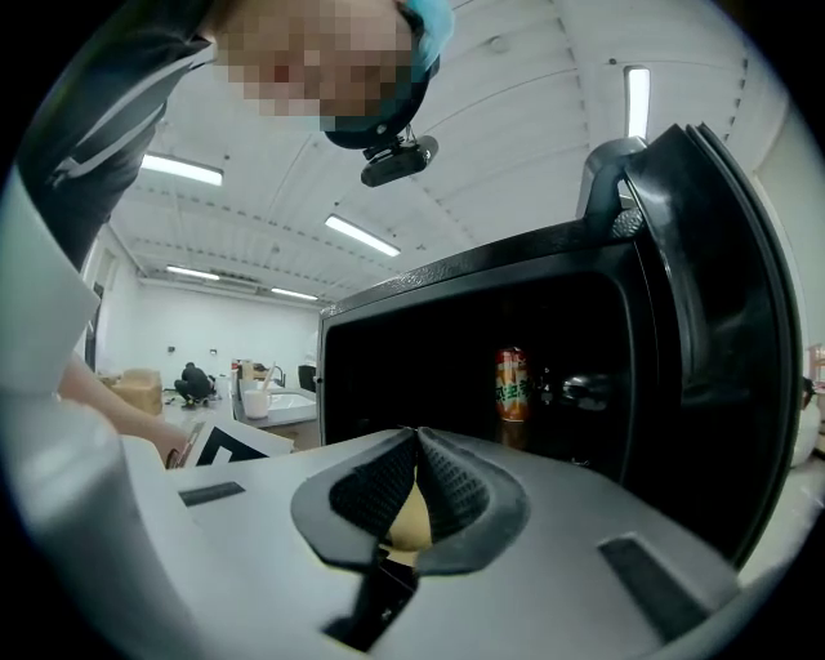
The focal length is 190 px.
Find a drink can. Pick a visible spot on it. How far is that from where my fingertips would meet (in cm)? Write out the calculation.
Where the fingertips would meet: at (404, 420), depth ≈ 10.7 cm
Drink can: at (511, 362), depth ≈ 30.3 cm
Ahead = object depth - fingertip depth = 30.3 - 10.7 = 19.6 cm
Right of the fingertips ≈ 16.4 cm
Down from the fingertips ≈ 0.3 cm
Straight-line distance = √(ahead² + right² + down²) = √(19.6² + 16.4² + 0.3²) = 25.6 cm
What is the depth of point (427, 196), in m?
2.354
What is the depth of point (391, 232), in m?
3.243
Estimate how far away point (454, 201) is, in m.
2.492
